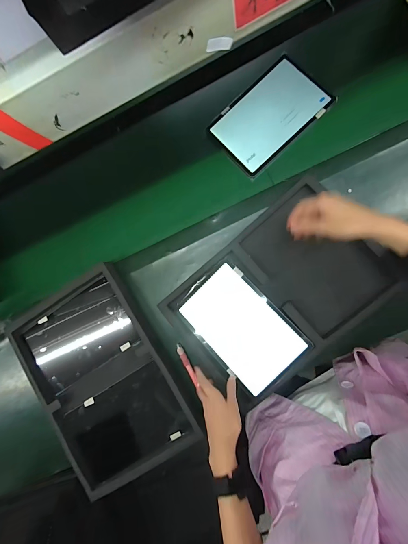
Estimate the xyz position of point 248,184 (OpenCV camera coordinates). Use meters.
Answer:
(0.101, -0.199, 0.600)

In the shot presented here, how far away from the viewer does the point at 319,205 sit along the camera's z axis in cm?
41.4

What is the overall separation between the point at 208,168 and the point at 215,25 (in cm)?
46.5

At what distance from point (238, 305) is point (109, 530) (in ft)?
2.306

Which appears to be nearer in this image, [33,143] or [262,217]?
[33,143]

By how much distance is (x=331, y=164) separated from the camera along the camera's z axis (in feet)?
1.855

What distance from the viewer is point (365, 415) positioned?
1.247 ft

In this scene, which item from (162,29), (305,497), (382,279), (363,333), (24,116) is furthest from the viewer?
(363,333)

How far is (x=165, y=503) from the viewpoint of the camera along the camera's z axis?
855 mm

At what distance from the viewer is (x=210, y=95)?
0.623 m

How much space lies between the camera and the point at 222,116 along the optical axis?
0.611 metres

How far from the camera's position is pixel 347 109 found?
0.552m

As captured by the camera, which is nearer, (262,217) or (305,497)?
(305,497)

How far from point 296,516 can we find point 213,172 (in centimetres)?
59.8

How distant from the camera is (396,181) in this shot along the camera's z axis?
543 mm

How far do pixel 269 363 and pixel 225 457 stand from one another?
0.521m

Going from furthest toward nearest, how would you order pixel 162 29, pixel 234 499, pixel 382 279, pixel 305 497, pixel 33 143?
pixel 382 279 → pixel 234 499 → pixel 305 497 → pixel 33 143 → pixel 162 29

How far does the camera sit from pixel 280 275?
0.562 m

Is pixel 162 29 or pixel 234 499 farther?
pixel 234 499

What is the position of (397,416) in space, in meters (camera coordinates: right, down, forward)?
(0.259, 0.191, 0.363)

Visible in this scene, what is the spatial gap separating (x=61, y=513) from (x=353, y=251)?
86.2cm

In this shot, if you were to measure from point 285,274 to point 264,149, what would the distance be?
0.939ft

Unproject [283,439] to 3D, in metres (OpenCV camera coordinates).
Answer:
(0.128, 0.265, 0.444)
